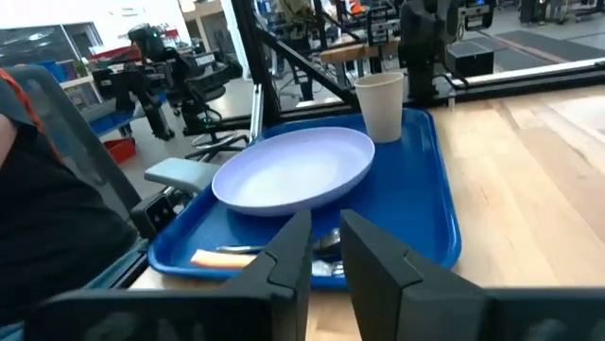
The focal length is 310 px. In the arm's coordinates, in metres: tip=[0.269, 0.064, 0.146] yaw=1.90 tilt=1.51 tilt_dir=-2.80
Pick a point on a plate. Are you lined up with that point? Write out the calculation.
Plate: pixel (298, 170)
Going straight down, the gripper lands: below the image
Offset right in the image ~ -0.050 m
Offset up in the image ~ 0.368 m
Image right, in the arm's axes = (cos(yaw), sin(yaw)) = (cos(1.90), sin(1.90)) = (-0.323, 0.946)
Image up, in the arm's axes = (-sin(yaw), cos(yaw)) = (-0.946, -0.323)
Move = offset right * image right + offset up * image up = -0.050 * (-0.323, 0.946) + 0.368 * (-0.946, -0.323) = (-0.332, -0.166) m
New position = tip + move = (0.269, 0.064) + (-0.332, -0.166) = (-0.063, -0.102) m
Distance to move = sqrt((-0.332)**2 + (-0.166)**2) = 0.371 m
Lined up (within 0.02 m)? 0.371 >= 0.02, so no
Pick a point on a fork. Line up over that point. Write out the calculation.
Fork: pixel (327, 242)
Going straight down, the gripper lands: below the image
Offset right in the image ~ -0.015 m
Offset up in the image ~ 0.174 m
Image right, in the arm's axes = (cos(yaw), sin(yaw)) = (cos(1.90), sin(1.90)) = (-0.323, 0.946)
Image up, in the arm's axes = (-sin(yaw), cos(yaw)) = (-0.946, -0.323)
Move = offset right * image right + offset up * image up = -0.015 * (-0.323, 0.946) + 0.174 * (-0.946, -0.323) = (-0.160, -0.070) m
New position = tip + move = (0.269, 0.064) + (-0.160, -0.070) = (0.109, -0.006) m
Distance to move = sqrt((-0.160)**2 + (-0.070)**2) = 0.175 m
Lined up to begin with (within 0.02 m)? 0.175 >= 0.02, so no
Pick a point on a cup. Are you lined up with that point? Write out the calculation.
Cup: pixel (381, 107)
Going straight down, the gripper lands: below the image
Offset right in the image ~ 0.103 m
Offset up in the image ~ 0.404 m
Image right, in the arm's axes = (cos(yaw), sin(yaw)) = (cos(1.90), sin(1.90)) = (-0.323, 0.946)
Image up, in the arm's axes = (-sin(yaw), cos(yaw)) = (-0.946, -0.323)
Move = offset right * image right + offset up * image up = 0.103 * (-0.323, 0.946) + 0.404 * (-0.946, -0.323) = (-0.415, -0.033) m
New position = tip + move = (0.269, 0.064) + (-0.415, -0.033) = (-0.146, 0.031) m
Distance to move = sqrt((-0.415)**2 + (-0.033)**2) = 0.416 m
Lined up (within 0.02 m)? 0.416 >= 0.02, so no
